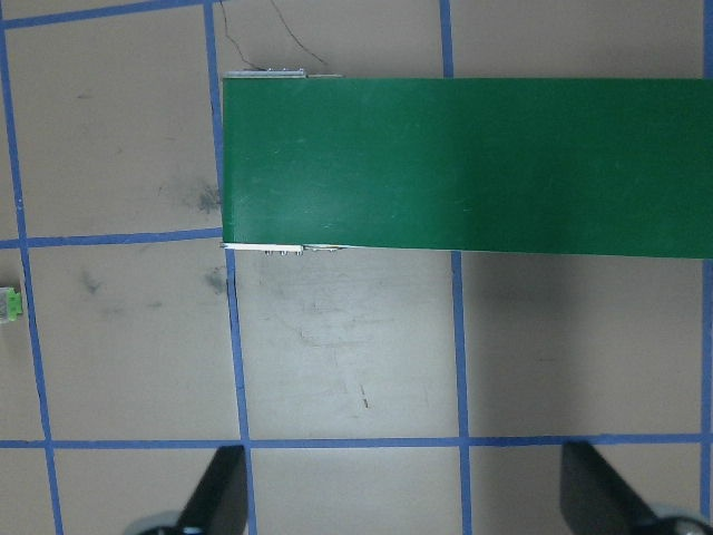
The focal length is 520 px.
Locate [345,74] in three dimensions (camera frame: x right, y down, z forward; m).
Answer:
(-0.016, -0.198, 0.529)

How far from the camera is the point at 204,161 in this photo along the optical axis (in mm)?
555

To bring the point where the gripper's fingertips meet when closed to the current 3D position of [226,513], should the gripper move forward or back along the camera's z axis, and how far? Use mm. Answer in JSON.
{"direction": "back", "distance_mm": 36}

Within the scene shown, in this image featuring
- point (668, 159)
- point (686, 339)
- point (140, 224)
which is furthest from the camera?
point (140, 224)

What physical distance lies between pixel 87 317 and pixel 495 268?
45.8 centimetres

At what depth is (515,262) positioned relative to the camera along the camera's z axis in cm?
52.5

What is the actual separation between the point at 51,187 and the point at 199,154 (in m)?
0.180

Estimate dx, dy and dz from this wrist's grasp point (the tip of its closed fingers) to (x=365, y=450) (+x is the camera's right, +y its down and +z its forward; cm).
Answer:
(-0.7, 14.3, 40.4)

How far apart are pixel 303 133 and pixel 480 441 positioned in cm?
36.5

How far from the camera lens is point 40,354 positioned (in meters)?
0.601

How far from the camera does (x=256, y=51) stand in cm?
53.7

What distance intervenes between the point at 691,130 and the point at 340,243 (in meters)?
0.314

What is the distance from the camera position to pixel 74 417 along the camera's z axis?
603 millimetres

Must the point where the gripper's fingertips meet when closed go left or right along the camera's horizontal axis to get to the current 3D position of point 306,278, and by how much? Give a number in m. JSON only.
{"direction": "left", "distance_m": 0.070}

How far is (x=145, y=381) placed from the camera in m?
0.588

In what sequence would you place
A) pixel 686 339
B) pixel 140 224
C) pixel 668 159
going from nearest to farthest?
pixel 668 159
pixel 686 339
pixel 140 224

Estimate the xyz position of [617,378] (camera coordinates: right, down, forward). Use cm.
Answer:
(26.1, 11.4, 52.4)

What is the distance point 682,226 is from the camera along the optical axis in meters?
0.438

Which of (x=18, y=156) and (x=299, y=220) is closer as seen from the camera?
(x=299, y=220)

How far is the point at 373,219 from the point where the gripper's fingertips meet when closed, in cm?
32.4

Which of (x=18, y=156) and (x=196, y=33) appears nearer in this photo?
(x=196, y=33)

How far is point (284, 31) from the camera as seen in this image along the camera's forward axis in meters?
0.532

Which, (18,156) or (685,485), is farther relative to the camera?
(18,156)

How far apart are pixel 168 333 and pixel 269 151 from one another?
0.811 feet

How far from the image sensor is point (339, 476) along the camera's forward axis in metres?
0.571

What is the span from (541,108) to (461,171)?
86 mm

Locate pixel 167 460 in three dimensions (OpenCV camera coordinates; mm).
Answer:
(-224, 224, 594)
